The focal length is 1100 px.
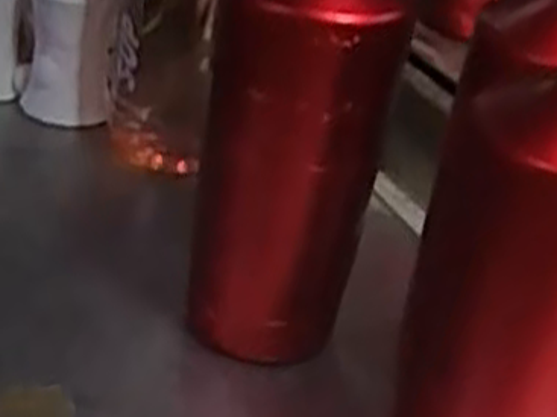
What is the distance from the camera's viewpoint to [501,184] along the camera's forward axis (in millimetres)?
402

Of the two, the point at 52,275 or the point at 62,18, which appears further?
the point at 62,18

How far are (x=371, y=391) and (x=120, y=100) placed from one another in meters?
0.302

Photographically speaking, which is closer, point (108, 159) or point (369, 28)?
point (369, 28)

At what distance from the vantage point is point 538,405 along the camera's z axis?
16.03 inches

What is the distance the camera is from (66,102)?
0.778 metres

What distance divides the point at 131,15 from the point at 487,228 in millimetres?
378

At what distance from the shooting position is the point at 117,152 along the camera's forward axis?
0.758 meters

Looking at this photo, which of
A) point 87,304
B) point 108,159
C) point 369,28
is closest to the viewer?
point 369,28

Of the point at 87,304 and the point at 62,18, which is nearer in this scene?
the point at 87,304

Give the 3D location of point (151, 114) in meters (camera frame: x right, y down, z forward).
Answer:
(-0.087, -0.064, 0.755)

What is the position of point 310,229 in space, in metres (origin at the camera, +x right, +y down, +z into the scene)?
(0.015, 0.010, 0.520)

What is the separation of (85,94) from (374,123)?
0.332 m

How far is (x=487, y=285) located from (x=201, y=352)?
0.625 feet

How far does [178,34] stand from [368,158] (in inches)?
9.90

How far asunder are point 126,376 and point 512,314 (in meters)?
0.211

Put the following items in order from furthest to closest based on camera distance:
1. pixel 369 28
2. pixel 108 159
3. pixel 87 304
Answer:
pixel 108 159 > pixel 87 304 > pixel 369 28

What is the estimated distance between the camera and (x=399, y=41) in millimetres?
487

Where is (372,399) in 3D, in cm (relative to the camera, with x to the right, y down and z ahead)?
(4.6, 9.3, 53.2)

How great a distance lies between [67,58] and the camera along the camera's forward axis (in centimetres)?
76.9

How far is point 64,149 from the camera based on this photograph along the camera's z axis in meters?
0.760

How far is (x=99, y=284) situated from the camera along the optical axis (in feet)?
1.942

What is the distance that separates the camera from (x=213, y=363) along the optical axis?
0.551 m
